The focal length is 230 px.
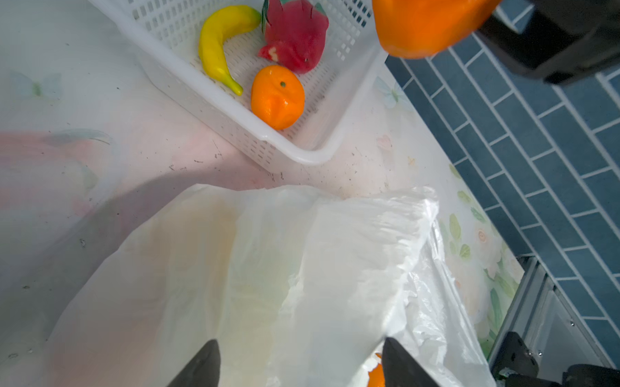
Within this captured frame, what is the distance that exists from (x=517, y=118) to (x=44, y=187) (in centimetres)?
71.3

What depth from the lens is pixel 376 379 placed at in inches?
8.39

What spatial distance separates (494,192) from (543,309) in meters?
0.244

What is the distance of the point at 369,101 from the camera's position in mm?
477

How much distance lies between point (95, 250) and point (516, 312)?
0.665 meters

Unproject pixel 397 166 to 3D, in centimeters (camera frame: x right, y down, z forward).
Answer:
(16.2, -4.4, 44.3)

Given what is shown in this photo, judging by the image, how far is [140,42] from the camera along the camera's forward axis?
192mm

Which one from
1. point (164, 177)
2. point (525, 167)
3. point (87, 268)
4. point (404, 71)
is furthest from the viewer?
point (404, 71)

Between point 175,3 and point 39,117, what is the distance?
0.186 meters

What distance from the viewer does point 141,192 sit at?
243 millimetres

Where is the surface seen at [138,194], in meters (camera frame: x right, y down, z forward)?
(-0.184, 0.001, 0.241)

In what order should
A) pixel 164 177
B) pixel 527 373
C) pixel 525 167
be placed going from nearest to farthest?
pixel 164 177 → pixel 527 373 → pixel 525 167

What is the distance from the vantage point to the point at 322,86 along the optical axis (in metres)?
0.420

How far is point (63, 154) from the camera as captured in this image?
0.742ft

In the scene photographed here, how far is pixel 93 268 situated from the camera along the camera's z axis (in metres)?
0.202

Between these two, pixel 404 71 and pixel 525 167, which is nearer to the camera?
pixel 525 167

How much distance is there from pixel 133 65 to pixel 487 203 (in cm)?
71.7

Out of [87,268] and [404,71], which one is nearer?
[87,268]

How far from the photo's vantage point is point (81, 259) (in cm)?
20.1

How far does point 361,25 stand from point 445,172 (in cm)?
31.4

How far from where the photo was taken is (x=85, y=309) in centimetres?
18.9

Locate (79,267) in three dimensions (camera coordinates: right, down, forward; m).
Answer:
(-0.210, 0.063, 0.198)

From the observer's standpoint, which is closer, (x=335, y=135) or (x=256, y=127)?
(x=256, y=127)
